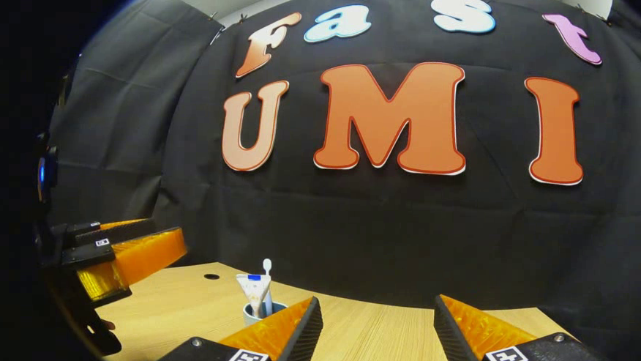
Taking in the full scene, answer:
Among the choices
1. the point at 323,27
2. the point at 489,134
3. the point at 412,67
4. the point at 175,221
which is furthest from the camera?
the point at 175,221

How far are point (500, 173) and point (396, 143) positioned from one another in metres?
0.248

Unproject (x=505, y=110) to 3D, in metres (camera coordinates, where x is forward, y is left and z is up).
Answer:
(0.381, -0.393, 0.191)

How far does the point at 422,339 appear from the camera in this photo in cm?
34.2

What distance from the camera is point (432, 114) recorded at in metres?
0.466

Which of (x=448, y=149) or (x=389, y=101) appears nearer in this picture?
(x=448, y=149)

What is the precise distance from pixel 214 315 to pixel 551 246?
786 millimetres

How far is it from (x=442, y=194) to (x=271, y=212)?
475mm

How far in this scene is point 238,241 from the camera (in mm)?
773

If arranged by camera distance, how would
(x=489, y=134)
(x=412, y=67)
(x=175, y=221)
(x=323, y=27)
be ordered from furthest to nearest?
1. (x=175, y=221)
2. (x=323, y=27)
3. (x=412, y=67)
4. (x=489, y=134)

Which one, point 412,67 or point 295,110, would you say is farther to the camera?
point 295,110

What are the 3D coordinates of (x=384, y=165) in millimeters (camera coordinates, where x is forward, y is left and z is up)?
(522, -145, 39)

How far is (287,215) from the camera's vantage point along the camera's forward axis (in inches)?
25.93

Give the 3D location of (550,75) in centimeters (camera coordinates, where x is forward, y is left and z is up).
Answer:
(30.8, -53.2, 32.7)

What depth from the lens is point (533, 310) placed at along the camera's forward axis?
0.311m

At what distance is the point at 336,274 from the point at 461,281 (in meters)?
0.324

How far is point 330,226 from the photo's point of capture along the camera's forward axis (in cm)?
59.3

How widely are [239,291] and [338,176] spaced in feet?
1.514

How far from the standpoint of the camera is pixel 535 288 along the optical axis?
0.319 meters

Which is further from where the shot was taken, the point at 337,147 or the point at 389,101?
the point at 337,147

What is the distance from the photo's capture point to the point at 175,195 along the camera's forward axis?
0.890 metres

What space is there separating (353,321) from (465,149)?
0.511m

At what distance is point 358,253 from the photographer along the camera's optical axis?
0.556 meters
